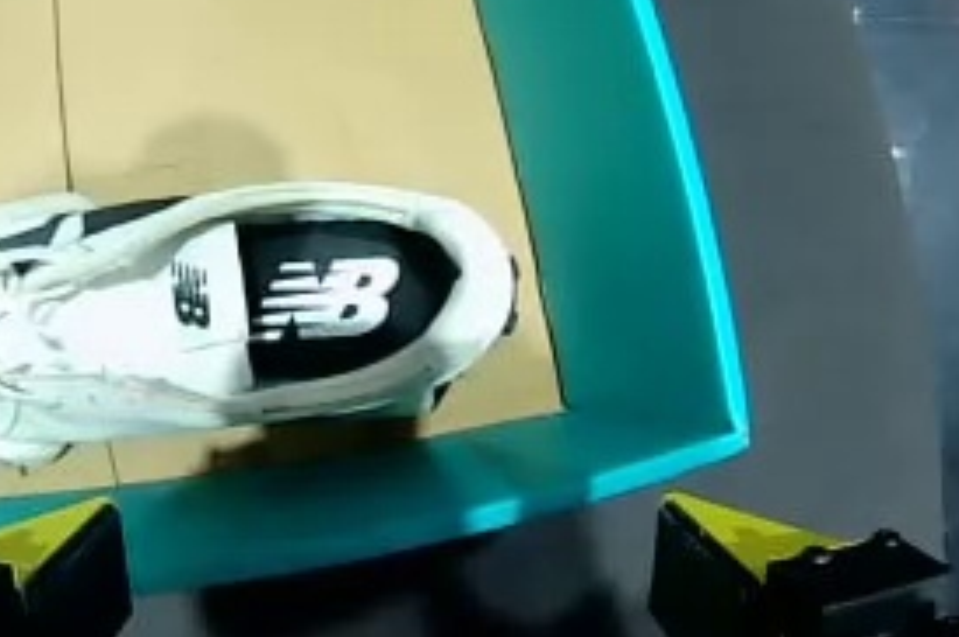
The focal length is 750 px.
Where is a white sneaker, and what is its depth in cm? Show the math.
Location: (29, 330)
Endpoints: (144, 206), (164, 433)
Size in pixels = sqrt((164 - 144)^2 + (433 - 206)^2) = 228 px
Real size: about 7.3 cm
Distance = focal length * real size / size in pixels = 750 * 7.3 / 228 = 24.0 cm
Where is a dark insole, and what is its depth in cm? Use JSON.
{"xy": [341, 295], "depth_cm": 28.0}
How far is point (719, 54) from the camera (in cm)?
39.5
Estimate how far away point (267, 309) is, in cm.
27.7
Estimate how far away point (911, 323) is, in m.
0.396
